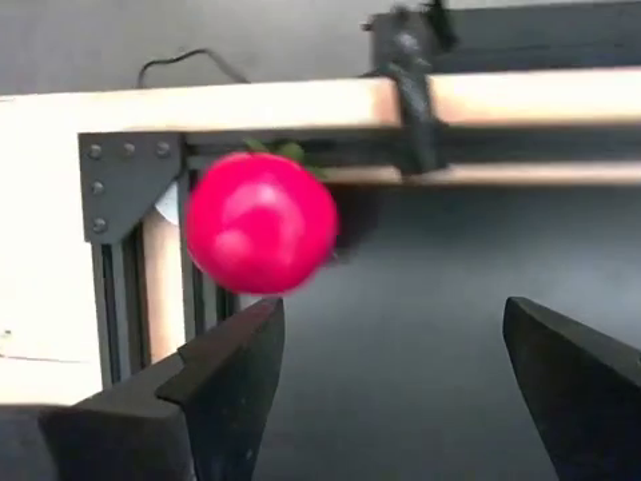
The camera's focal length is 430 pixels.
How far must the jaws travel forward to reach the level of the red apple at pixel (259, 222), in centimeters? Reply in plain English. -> Depth-wise, along the approach, the red apple at pixel (259, 222) lies in front of the fingers by 7.7 centimeters.
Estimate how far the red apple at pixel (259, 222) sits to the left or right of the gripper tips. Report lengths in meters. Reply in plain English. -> The off-center distance of the red apple at pixel (259, 222) from the gripper centerline is 0.053 meters left.
